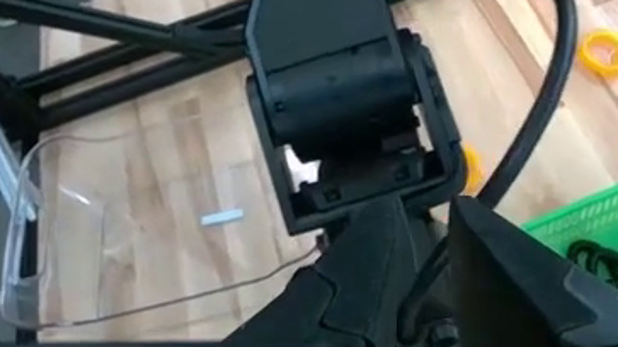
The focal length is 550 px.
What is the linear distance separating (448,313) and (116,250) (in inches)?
16.94

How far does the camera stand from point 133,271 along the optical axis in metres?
0.548

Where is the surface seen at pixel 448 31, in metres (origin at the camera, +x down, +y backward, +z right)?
(-0.154, -0.579, 0.151)

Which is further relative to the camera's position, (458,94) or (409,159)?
(458,94)

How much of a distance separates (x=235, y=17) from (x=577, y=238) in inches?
17.25

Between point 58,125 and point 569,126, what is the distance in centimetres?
54.4

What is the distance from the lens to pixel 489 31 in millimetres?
565

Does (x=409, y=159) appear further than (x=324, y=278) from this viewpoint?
Yes

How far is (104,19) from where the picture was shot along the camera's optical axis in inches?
21.74

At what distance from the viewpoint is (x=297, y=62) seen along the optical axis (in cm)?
21.6

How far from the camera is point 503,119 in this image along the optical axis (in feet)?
1.694

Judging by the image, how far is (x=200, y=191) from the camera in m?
0.569

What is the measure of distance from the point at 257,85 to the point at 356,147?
4.6 cm

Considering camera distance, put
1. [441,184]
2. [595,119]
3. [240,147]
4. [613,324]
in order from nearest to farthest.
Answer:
[613,324] < [441,184] < [595,119] < [240,147]

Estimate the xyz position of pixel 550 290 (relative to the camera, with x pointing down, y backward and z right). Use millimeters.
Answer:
(14, -66, 30)

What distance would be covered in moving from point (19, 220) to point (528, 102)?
482 millimetres

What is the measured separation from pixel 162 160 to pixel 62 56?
21.0 cm

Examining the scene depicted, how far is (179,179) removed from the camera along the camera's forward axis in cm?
58.2

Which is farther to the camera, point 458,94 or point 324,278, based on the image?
point 458,94

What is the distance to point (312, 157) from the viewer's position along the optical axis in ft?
0.749

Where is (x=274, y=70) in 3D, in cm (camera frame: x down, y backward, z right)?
(-4.0, -21.7, -1.3)

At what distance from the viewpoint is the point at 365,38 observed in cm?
21.3

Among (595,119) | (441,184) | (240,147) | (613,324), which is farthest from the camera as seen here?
(240,147)
